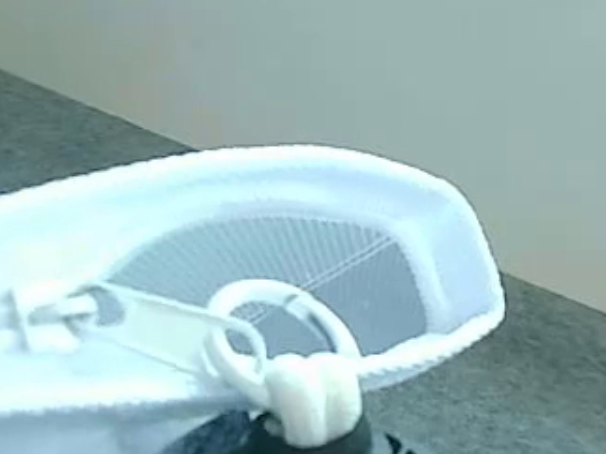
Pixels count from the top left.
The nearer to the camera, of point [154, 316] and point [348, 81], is point [154, 316].
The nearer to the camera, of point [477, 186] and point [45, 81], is point [477, 186].
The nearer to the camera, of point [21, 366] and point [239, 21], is point [21, 366].
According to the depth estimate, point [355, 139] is 52.7 centimetres from the camera.
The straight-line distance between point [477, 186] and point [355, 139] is 8.1 centimetres.
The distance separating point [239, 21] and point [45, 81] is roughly 16.7 centimetres.
